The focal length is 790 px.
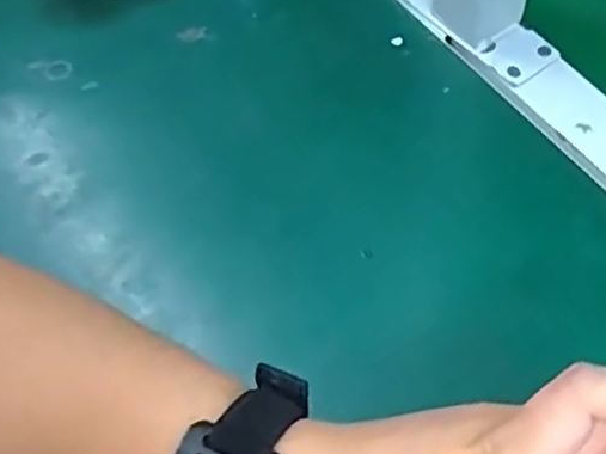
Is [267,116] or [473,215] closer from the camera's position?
[473,215]

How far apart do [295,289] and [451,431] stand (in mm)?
131

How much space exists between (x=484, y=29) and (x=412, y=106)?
0.061m

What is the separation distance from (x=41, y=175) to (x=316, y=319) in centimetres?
16.0

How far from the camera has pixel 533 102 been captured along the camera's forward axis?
41.4 cm

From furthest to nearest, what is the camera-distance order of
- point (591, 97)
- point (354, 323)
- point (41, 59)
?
point (41, 59)
point (591, 97)
point (354, 323)

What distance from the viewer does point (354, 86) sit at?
1.405ft

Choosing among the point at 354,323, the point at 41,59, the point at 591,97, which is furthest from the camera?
the point at 41,59

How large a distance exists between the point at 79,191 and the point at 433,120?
7.19 inches

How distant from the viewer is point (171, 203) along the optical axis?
39.5 centimetres

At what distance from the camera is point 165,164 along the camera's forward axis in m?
0.406

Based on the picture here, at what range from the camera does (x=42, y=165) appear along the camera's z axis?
0.415 meters

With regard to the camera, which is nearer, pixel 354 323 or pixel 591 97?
pixel 354 323

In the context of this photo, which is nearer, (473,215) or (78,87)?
(473,215)

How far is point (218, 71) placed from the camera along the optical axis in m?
0.438

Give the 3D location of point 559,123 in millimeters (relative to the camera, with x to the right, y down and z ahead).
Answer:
(138, -56, 407)

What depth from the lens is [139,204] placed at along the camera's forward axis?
1.297ft

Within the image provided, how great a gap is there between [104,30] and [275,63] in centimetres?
10.1

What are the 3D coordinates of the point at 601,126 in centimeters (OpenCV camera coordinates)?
(15.9, -5.4, 39.9)

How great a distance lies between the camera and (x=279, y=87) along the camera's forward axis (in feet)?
1.405

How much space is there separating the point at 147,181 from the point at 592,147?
0.229 meters

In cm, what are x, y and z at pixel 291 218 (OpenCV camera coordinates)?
(-0.5, -0.5, 39.0)

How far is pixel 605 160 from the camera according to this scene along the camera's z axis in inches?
15.51
